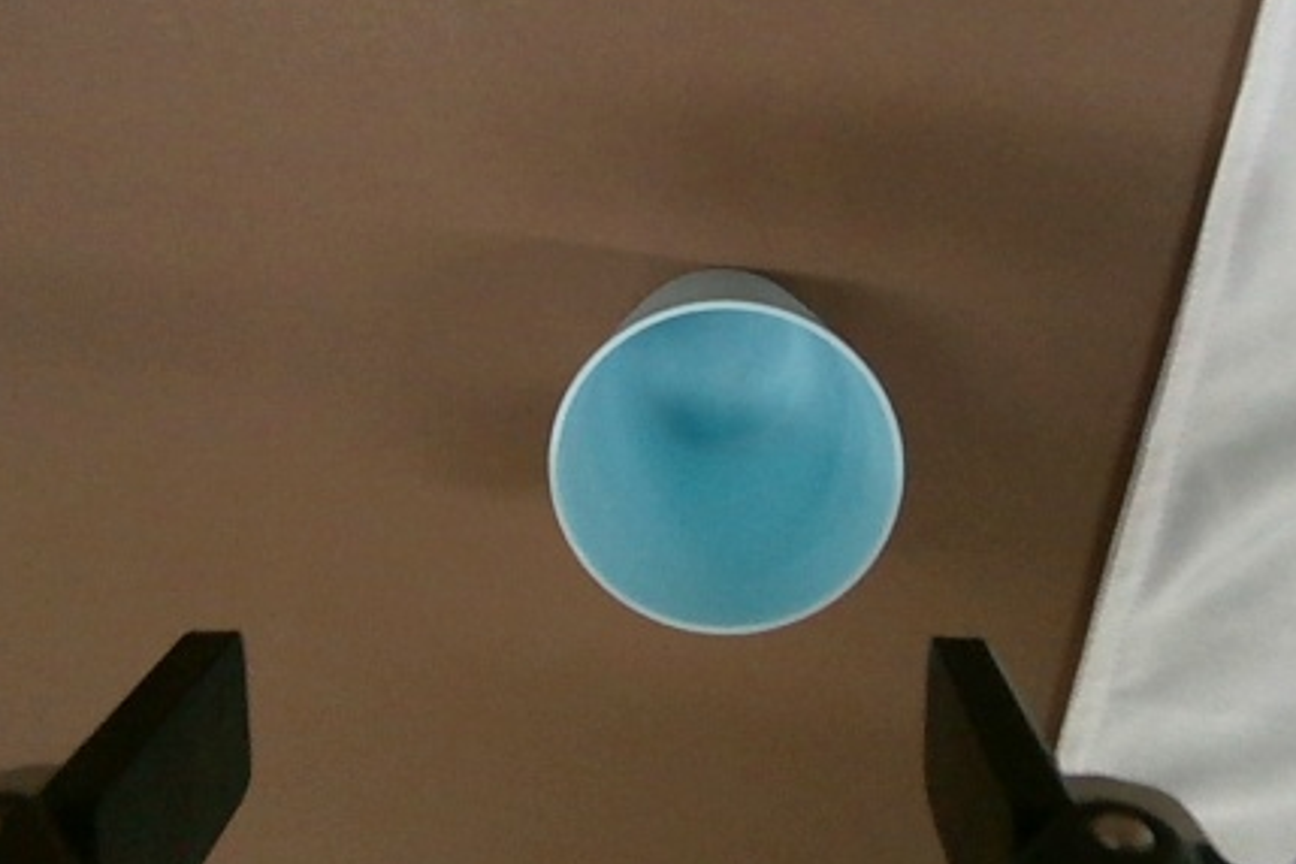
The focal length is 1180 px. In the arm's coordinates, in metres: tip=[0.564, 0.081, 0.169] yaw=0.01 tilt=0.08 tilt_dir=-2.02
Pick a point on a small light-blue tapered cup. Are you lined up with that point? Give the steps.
Small light-blue tapered cup: pixel (726, 448)
Going straight down, the gripper lands at: (644, 388)
Gap right in the image ≈ 0.024 m
Gap up in the image ≈ -0.017 m
Image right, in the arm's axes = (cos(yaw), sin(yaw)) = (cos(0.01), sin(0.01)) = (1.000, 0.010)
Image up, in the arm's axes = (-sin(yaw), cos(yaw)) = (-0.010, 1.000)
Move = gap right * image right + gap up * image up = 0.024 * (1.000, 0.010) + (-0.017) * (-0.010, 1.000) = (0.024, -0.017) m
Target = tip + move = (0.564, 0.081) + (0.024, -0.017) = (0.588, 0.064) m
Distance to move = sqrt(0.024^2 + (-0.017)^2) = 0.029 m
Lined up (within 0.02 m)? 0.029 >= 0.02, so no
